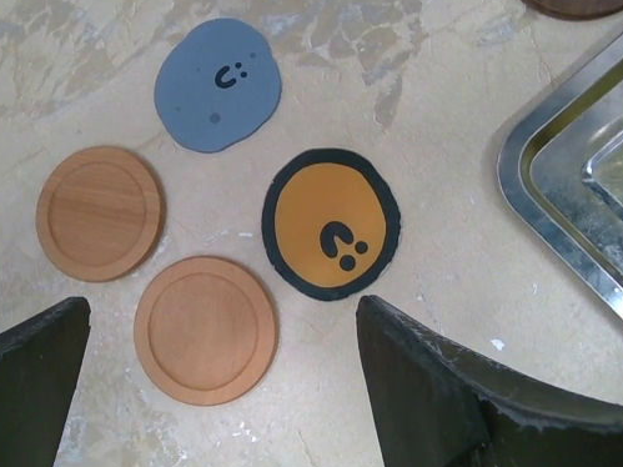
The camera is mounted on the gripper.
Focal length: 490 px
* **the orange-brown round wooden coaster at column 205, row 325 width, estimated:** 8.9cm
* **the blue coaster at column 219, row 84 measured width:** 8.6cm
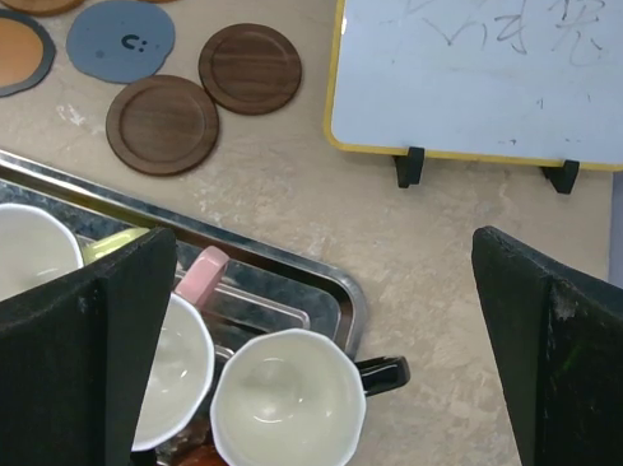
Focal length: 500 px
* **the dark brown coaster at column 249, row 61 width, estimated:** 9.0cm
